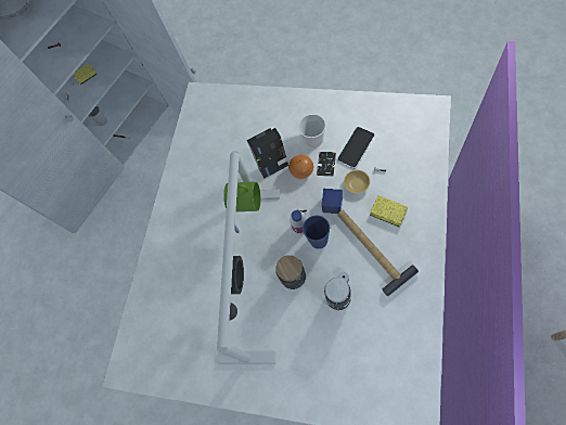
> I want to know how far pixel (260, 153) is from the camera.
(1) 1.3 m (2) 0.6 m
(1) 1.3 m
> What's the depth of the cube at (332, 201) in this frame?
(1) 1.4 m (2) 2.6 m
(1) 1.4 m
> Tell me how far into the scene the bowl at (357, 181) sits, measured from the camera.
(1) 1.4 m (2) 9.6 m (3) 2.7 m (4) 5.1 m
(1) 1.4 m
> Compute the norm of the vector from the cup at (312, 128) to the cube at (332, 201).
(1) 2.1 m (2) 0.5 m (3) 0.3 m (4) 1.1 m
(3) 0.3 m
